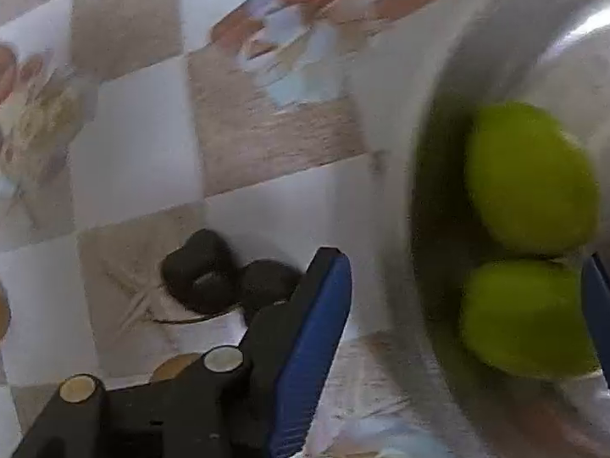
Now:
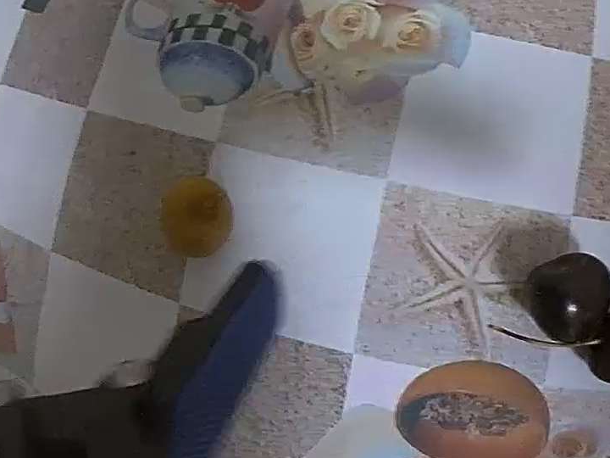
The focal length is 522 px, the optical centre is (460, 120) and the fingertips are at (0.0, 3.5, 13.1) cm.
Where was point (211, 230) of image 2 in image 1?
out of view
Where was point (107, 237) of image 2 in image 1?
out of view
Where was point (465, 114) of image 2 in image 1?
[107, 153]
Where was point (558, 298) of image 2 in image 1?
[184, 278]
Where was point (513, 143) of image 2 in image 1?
[143, 159]
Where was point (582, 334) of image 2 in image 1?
[223, 301]
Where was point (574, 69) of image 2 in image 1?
[172, 72]
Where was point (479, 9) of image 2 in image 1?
[99, 65]
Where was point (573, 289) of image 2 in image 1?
[188, 266]
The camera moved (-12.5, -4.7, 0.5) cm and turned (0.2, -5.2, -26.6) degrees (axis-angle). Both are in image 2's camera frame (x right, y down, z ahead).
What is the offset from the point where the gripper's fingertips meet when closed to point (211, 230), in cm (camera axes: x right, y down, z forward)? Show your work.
In image 1: out of view, so can't triangulate
Depth ≈ 15.2 cm
Right of the camera ≈ -8.0 cm
Down from the camera ≈ 3.5 cm
Offset = (right, down, depth) − fingertips = (-8.0, 3.5, 15.2) − (0.0, 3.5, 13.1) = (-8.0, 0.0, 2.1) cm
Is that point where the fingertips would close? no
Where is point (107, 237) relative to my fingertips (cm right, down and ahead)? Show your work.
In image 1: out of view, so can't triangulate
Depth ≈ 16.5 cm
Right of the camera ≈ -13.7 cm
Down from the camera ≈ 4.5 cm
Offset = (right, down, depth) − fingertips = (-13.7, 4.5, 16.5) − (0.0, 3.5, 13.1) = (-13.7, 1.0, 3.4) cm
Is that point where the fingertips would close? no
